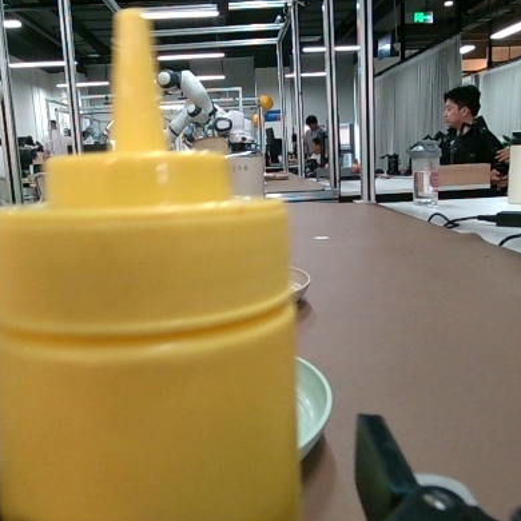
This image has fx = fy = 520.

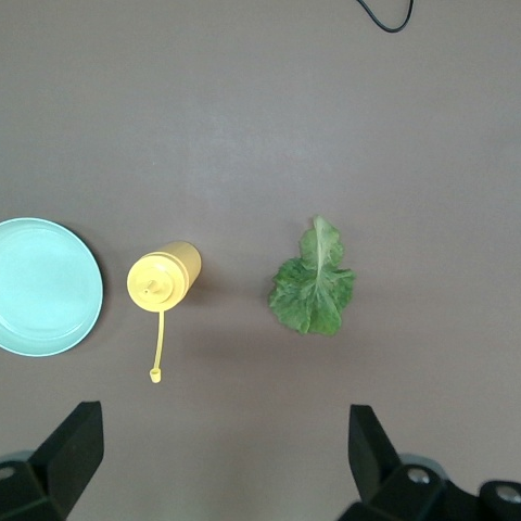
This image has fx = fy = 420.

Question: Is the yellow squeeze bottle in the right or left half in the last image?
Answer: left

